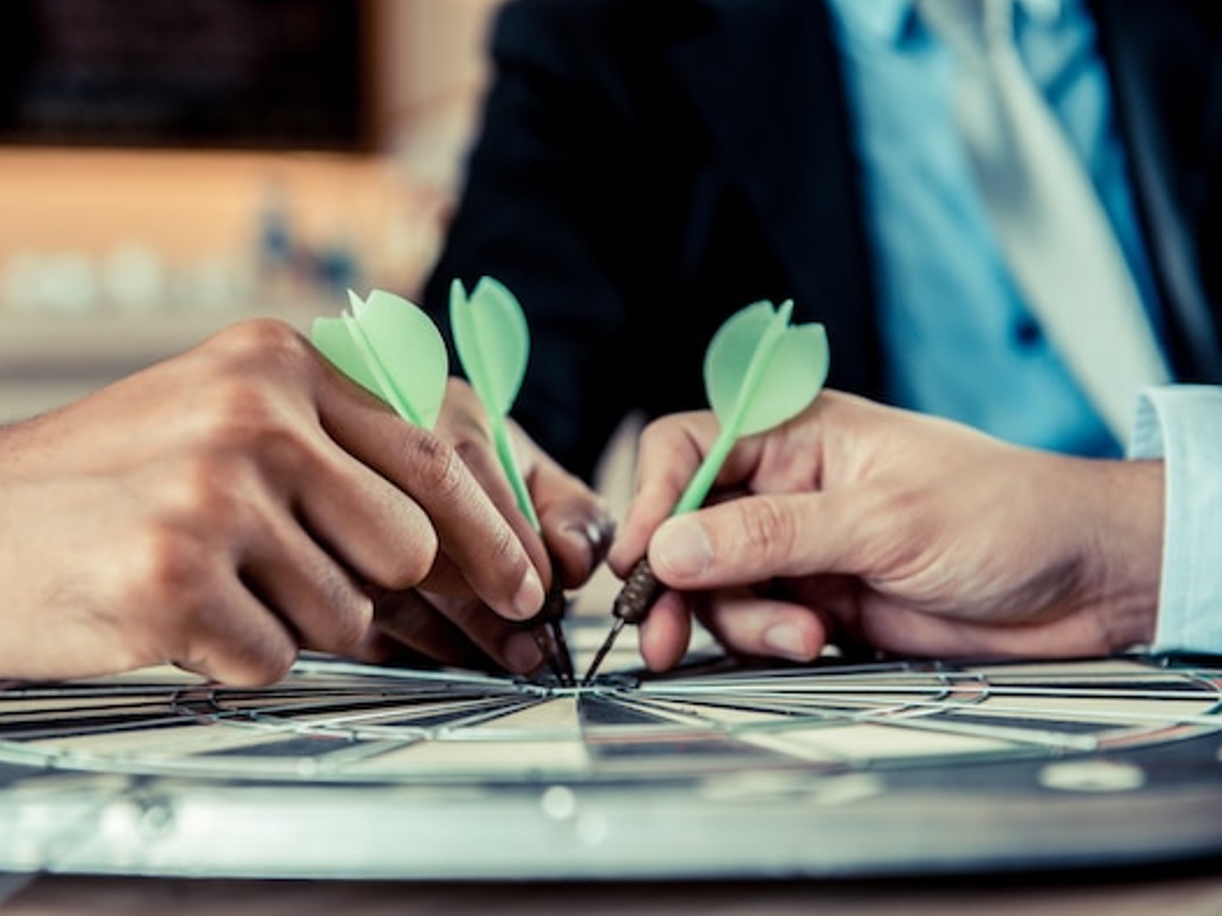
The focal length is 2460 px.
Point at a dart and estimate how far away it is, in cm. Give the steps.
Location: (497, 393)
Edge pixels: (478, 281), (562, 680)
Apparent size = √((562 - 478)² + (680 - 281)²) = 408 px
True size ≈ 13.0 cm
Depth = focal length × true size / apparent size = 2460 × 13.0 / 408 = 78.4 cm
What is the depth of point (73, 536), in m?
0.648
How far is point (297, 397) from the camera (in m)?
0.673
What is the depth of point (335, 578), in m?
0.676
